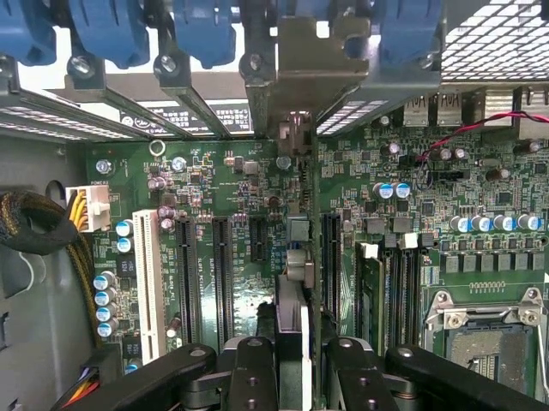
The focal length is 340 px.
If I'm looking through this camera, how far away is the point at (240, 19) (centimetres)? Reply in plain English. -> In camera coordinates, the point at (240, 19) has a depth of 7.4 centimetres.
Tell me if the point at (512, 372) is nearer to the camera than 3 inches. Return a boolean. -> false
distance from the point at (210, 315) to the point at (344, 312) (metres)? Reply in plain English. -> The segment joining the point at (210, 315) and the point at (344, 312) has a length of 0.078 metres.
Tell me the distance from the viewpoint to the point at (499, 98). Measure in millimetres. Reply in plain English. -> The z-distance from the camera to the point at (499, 98) is 162 millimetres.
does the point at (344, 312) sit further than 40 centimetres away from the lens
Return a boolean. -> false
